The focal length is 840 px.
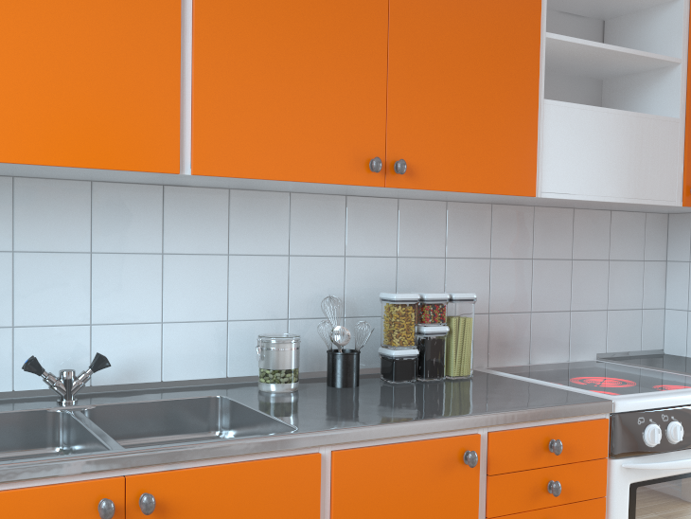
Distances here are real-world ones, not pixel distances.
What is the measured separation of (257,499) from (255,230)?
915 millimetres

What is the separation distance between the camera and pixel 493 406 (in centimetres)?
207

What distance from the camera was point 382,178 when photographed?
2.19 m

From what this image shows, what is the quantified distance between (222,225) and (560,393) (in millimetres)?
1047

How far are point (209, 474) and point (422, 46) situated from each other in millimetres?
1245

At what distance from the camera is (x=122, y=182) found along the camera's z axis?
2228 mm

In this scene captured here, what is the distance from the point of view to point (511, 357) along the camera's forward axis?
2.88 meters

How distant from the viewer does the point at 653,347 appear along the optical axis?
3.22 m

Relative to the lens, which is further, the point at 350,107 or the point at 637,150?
the point at 637,150

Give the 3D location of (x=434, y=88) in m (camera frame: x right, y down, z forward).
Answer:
(0.24, -0.46, 2.26)

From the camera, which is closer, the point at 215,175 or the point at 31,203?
the point at 215,175

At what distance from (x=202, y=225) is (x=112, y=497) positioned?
37.1 inches

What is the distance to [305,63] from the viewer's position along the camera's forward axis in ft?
6.82

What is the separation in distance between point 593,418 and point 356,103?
1.02 metres

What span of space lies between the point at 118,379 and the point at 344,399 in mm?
603

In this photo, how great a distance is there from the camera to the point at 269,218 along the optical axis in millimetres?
2430

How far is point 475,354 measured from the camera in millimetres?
2802

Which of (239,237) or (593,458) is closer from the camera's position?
(593,458)

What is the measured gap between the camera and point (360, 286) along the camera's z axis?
2580 mm

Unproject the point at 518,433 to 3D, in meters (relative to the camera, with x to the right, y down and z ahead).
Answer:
(0.42, 0.43, 2.03)

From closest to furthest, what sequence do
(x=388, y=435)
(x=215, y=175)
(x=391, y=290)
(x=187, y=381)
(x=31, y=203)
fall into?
(x=388, y=435), (x=215, y=175), (x=31, y=203), (x=187, y=381), (x=391, y=290)

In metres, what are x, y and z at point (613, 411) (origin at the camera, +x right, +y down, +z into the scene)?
(0.71, 0.40, 2.19)

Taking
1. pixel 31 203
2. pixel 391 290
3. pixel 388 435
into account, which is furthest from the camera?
pixel 391 290
